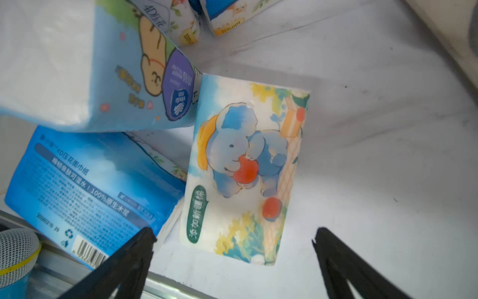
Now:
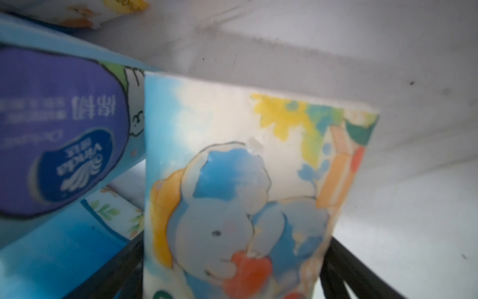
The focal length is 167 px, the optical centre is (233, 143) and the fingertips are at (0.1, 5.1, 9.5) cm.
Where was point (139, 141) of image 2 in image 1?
[193, 106]
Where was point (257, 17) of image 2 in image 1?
[257, 49]
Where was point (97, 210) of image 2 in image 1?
[152, 156]
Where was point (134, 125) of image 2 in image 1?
[193, 97]
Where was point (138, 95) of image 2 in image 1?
[197, 82]
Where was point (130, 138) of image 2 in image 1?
[191, 103]
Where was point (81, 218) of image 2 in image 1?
[145, 157]
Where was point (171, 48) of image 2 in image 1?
[209, 64]
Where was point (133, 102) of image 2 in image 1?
[195, 85]
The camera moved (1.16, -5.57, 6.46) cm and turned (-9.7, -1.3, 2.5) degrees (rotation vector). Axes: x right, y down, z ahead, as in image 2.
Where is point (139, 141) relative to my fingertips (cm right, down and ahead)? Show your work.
Match in image 1: (193, 106)
Lens distortion: small
Corrected for the turn = (193, 106) rotated by (9.7, 1.3, -2.5) degrees = (193, 77)
Disparity in y = 77 - 141 = -64 px
Pixels from centre = 77 - 143 = -66 px
Depth = (focal length · move down - pixels from centre · move ahead) / disparity = (167 · (-5.57) - (-66) · 6.46) / (-64) = (-930.19 - (-426.36)) / (-64) = -503.83 / (-64) = 7.9 cm
Right of the camera = (x - centre x) · depth / focal length = (139 - 233) · 7.9 / 167 = -4.4 cm
Down from the camera = (y - centre y) · depth / focal length = (141 - 143) · 7.9 / 167 = -0.1 cm
Offset = (right, down, depth) - fingertips = (-4.4, -0.1, 7.9) - (0.1, 5.1, 9.5) = (-4.5, -5.2, -1.6) cm
Between the fingers? no
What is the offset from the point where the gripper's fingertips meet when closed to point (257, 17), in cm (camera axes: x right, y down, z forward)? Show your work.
Match in image 1: (257, 49)
Lens distortion: small, but non-square pixels can throw off triangulation
Depth by eye ≈ 9.9 cm
Right of the camera ≈ 1.4 cm
Down from the camera ≈ -7.0 cm
Offset = (right, down, depth) - fingertips = (1.4, -7.0, 9.9) - (0.1, 5.1, 9.5) = (1.3, -12.1, 0.4) cm
Between the fingers? no
